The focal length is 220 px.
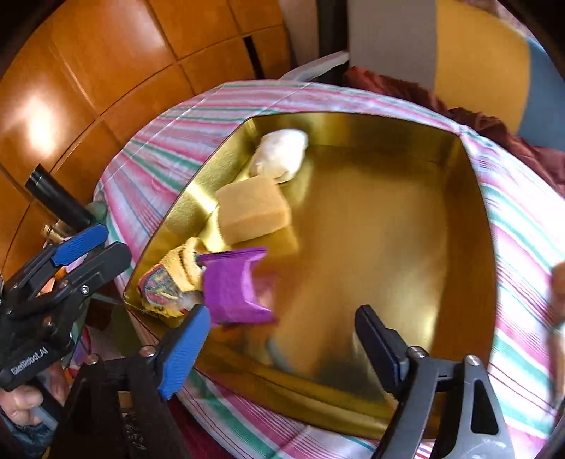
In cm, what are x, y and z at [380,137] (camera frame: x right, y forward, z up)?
(12.1, 21.9, 13.3)

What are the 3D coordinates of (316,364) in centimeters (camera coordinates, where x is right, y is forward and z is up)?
(2.6, 14.1, -8.6)

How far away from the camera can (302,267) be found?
0.184 meters

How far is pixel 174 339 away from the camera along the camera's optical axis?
7.8 centimetres

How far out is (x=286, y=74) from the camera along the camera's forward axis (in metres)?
0.528

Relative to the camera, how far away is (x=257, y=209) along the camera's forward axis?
0.180 metres

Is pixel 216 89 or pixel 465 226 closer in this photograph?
pixel 465 226

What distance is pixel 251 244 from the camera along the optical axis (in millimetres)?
206

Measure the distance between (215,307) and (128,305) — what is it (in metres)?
0.079

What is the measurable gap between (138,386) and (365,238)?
18.8 centimetres

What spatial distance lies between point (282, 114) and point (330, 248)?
186mm

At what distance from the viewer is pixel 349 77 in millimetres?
373

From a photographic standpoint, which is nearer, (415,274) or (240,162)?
(415,274)

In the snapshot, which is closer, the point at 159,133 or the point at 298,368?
the point at 298,368

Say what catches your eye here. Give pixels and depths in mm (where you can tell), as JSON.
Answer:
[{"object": "gold metal tray", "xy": [469, 211]}, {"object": "purple folded pouch", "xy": [235, 286], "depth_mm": 144}, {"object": "yellow patterned towel", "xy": [176, 278], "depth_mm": 146}]

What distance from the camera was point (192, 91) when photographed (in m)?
0.696

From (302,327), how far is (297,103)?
38.4 centimetres

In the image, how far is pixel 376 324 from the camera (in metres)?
0.090
